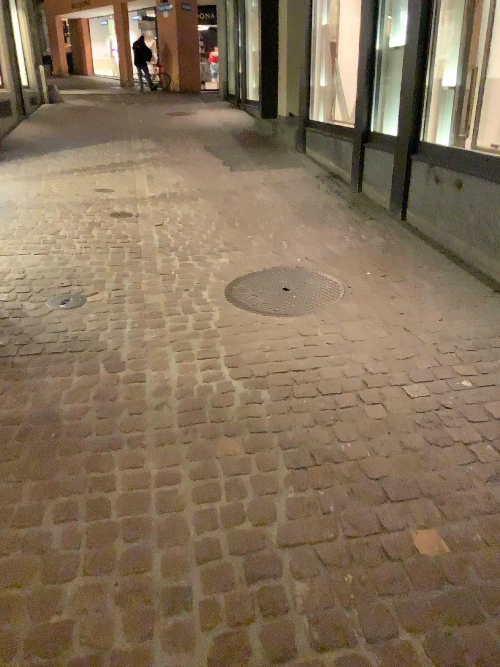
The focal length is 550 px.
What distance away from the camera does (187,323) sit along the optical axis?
2.91 metres

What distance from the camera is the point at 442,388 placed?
7.54 feet

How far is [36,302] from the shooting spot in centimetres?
312

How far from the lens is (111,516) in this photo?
1.71 metres

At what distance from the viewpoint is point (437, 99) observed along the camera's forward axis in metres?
4.06

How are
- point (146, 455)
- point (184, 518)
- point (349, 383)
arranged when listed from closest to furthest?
point (184, 518), point (146, 455), point (349, 383)

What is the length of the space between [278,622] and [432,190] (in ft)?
10.9

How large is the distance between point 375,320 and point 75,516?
1780 mm

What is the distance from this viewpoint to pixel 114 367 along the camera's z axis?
251 centimetres

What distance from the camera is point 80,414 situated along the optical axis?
7.17 ft

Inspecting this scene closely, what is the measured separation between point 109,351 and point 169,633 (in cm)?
149

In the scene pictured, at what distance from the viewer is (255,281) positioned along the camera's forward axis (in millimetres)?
3398

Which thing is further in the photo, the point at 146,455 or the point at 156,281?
the point at 156,281

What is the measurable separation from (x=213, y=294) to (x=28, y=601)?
2.04 m

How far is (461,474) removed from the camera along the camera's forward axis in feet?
6.00

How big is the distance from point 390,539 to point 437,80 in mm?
3519

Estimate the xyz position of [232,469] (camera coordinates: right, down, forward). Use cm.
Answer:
(-6, 49, 190)

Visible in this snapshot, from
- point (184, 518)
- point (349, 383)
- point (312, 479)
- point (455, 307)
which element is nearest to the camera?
point (184, 518)

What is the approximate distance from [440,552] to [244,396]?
98 cm

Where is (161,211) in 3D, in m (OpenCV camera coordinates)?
(-0.75, -0.99, 4.75)

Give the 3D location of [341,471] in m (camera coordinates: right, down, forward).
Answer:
(0.31, 0.49, 1.86)

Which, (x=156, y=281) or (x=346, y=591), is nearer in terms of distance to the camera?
(x=346, y=591)

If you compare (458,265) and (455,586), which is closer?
(455,586)
